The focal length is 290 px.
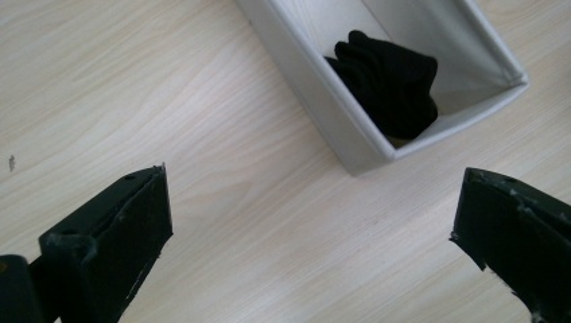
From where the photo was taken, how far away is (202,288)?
0.868 ft

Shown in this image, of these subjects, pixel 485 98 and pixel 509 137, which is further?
pixel 509 137

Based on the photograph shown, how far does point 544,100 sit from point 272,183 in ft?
0.888

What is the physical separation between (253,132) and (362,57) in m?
0.118

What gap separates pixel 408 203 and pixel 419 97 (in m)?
0.102

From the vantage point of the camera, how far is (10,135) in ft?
0.934

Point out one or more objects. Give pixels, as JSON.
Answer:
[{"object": "bin", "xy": [317, 101]}]

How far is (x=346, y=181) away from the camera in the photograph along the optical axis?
27.2 centimetres

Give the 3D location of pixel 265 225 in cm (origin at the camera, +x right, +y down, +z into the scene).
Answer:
(-1.8, 5.9, 26.9)

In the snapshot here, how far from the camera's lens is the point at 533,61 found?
281mm

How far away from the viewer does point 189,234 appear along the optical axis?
0.270 metres

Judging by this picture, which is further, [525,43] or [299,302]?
[525,43]

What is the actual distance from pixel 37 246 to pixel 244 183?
0.668 ft

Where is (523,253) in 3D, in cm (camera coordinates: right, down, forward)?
(5.5, 2.1, 6.7)

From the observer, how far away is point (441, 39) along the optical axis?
8.50 inches

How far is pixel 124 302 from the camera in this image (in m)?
0.067

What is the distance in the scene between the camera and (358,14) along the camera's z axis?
11.11 inches

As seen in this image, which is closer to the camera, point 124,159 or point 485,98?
point 485,98
